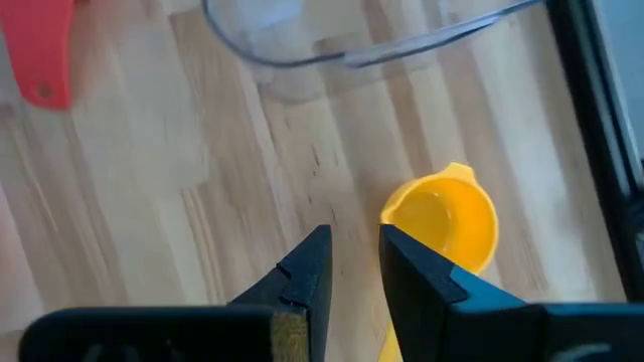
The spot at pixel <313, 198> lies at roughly 23.5 cm from the camera.
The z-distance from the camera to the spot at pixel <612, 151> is 24.4 cm.
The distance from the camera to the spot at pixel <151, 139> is 22.3 cm.
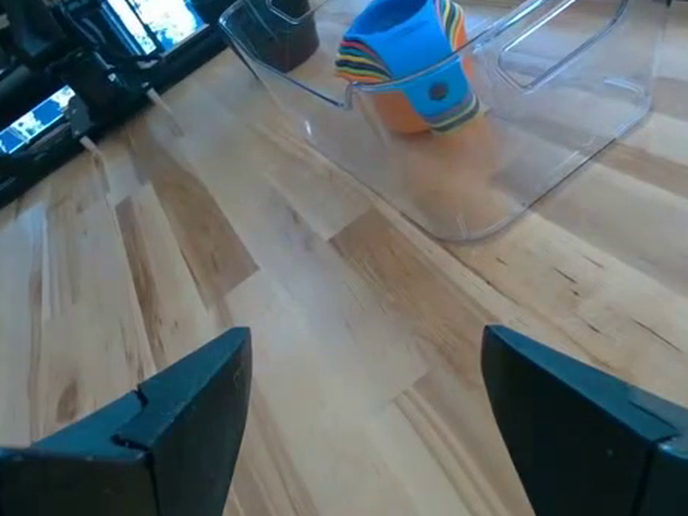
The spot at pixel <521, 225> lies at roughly 25.6 cm from the camera.
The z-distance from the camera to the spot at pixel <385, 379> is 22.9 cm.
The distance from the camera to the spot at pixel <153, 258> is 38.6 cm.
